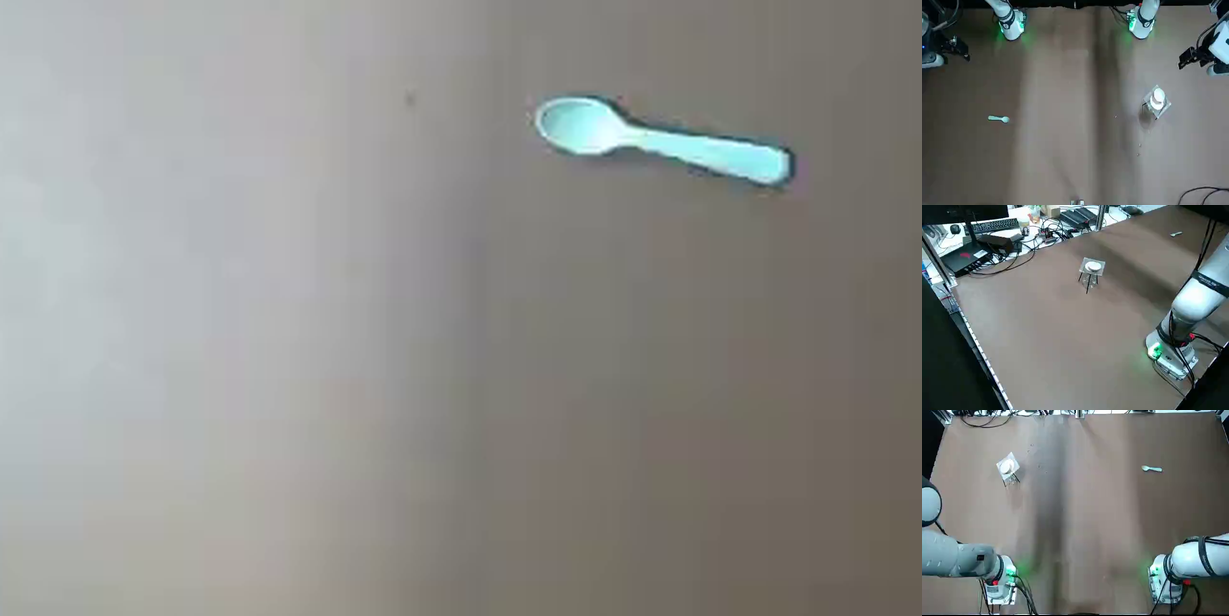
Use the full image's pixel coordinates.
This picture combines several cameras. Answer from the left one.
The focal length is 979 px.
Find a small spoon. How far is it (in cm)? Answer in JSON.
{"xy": [663, 142], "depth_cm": 60.1}
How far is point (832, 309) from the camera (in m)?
0.623
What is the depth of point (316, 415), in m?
0.642
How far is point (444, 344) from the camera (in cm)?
63.1
